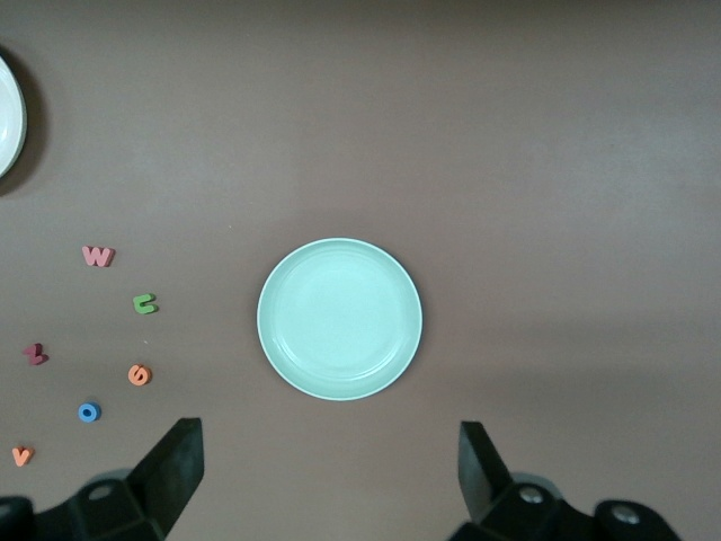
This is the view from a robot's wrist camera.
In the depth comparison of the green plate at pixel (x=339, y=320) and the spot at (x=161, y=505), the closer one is the spot at (x=161, y=505).
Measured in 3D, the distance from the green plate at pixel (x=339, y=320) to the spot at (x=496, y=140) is 28.8 cm.
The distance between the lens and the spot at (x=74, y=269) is 55.7 cm.
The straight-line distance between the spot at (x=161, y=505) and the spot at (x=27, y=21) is 65.4 cm.
